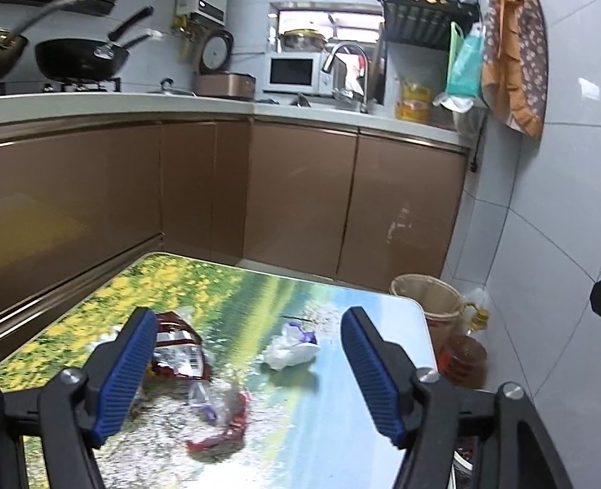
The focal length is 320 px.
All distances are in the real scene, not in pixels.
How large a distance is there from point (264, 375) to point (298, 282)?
0.845ft

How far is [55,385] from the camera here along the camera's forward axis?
2.29 inches

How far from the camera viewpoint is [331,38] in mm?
1617

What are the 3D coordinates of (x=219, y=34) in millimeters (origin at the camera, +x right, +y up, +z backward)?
(-416, 1173, -1484)

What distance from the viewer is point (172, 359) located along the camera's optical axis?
1.118 feet

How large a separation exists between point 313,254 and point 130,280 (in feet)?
3.09

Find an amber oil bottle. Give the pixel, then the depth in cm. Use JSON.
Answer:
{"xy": [462, 352], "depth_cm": 82.7}

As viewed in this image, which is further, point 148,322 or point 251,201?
point 251,201

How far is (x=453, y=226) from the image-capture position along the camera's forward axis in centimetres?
120.5

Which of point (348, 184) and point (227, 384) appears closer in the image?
point (227, 384)

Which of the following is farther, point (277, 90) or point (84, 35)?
point (277, 90)

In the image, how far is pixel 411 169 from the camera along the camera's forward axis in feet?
3.86

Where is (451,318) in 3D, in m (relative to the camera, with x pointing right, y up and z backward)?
(0.463, -0.223, -0.887)

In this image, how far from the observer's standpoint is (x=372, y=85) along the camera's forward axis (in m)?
1.56

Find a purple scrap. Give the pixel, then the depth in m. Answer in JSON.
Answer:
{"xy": [291, 347], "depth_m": 0.388}

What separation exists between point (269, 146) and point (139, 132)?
694mm

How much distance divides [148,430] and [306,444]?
0.558 ft

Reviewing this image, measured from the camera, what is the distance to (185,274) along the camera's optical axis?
0.60 metres

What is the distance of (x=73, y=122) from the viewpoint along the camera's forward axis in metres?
0.46
